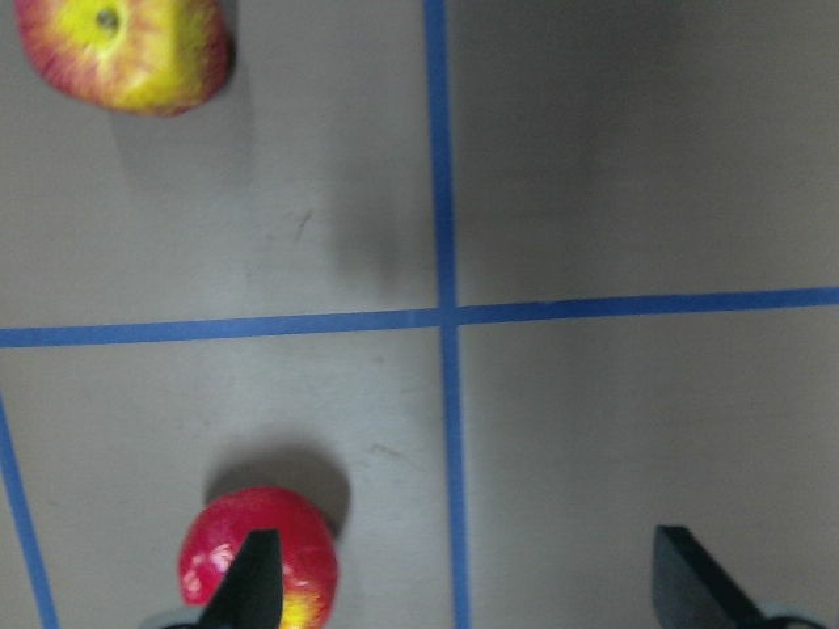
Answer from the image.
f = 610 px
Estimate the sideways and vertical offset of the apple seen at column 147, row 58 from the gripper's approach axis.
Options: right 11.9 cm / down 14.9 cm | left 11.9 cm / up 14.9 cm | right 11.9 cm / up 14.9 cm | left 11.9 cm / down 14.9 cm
left 11.9 cm / up 14.9 cm
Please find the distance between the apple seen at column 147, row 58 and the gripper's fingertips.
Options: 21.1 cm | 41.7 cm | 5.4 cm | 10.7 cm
21.1 cm
